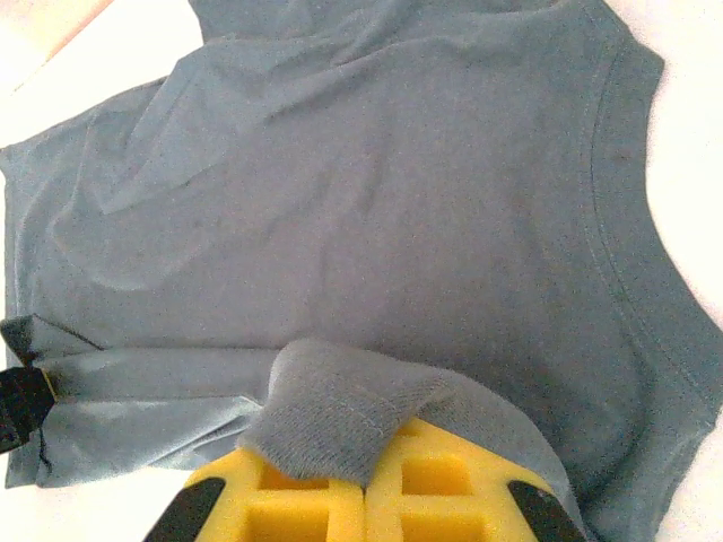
> The spot at pixel (310, 67) further away than the spot at pixel (45, 518)? Answer yes or no.
no
> The spot at pixel (54, 181) further away than the spot at pixel (93, 348)? Answer yes or no.
yes
> The spot at pixel (199, 303) further away than the spot at pixel (372, 322)? Answer yes or no.
yes
> Between the spot at pixel (310, 67) and the spot at pixel (54, 181), what's the distance, in metres?
0.342 m
> Distance between the spot at pixel (372, 322) and the spot at pixel (93, 348) please
(Unit: metres)
0.294 m
